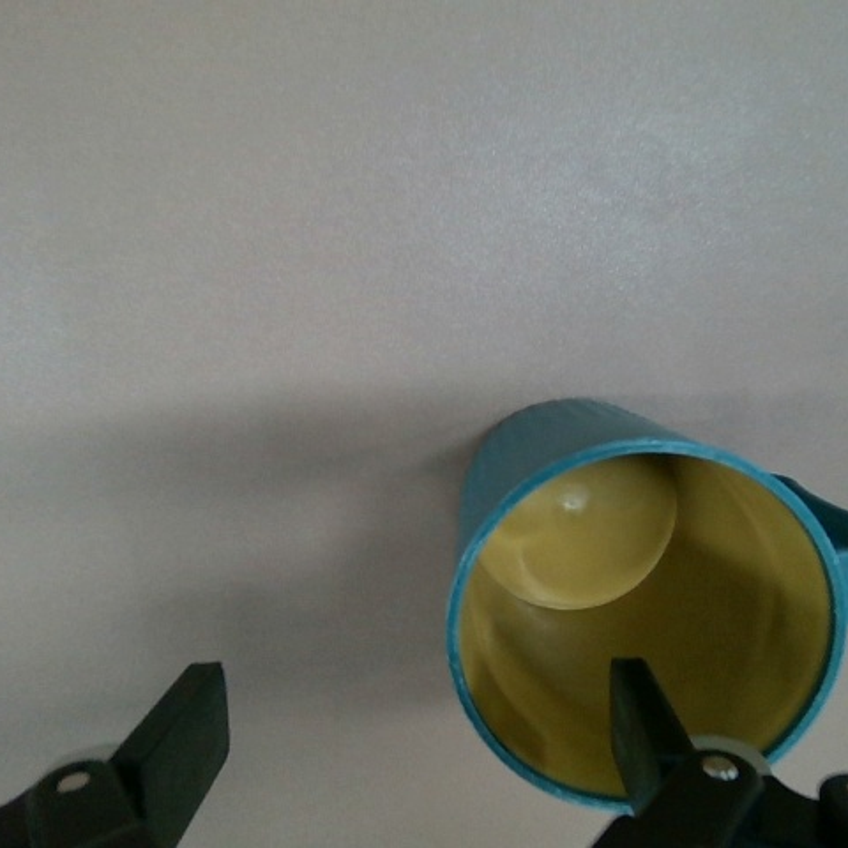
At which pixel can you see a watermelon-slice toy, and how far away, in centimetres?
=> This image doesn't seem to have a watermelon-slice toy in it.
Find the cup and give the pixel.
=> (654, 603)
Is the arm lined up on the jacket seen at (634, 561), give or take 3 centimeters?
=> No jacket in view, so I can't say.
